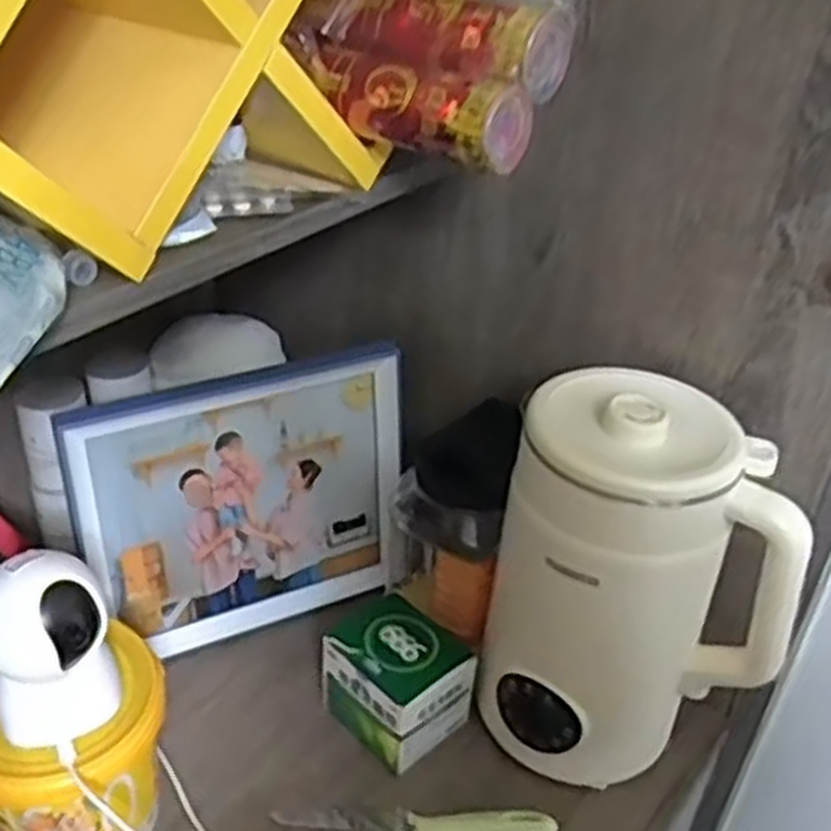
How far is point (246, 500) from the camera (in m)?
0.734
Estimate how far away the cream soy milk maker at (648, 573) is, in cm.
62.9
